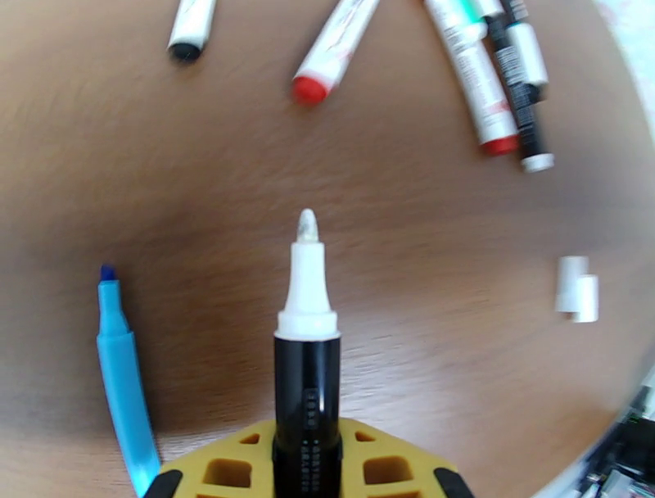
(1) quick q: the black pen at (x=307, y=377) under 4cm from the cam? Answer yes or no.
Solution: No
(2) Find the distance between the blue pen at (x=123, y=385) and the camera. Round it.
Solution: Approximately 10cm
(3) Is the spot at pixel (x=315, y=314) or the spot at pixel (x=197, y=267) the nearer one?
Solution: The spot at pixel (x=315, y=314)
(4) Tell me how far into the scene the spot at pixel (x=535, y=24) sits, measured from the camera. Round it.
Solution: Approximately 19cm
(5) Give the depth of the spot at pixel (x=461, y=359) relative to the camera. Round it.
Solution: Approximately 15cm
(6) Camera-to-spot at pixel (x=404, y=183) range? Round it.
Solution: Approximately 15cm
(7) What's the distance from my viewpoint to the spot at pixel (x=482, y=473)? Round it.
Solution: Approximately 16cm
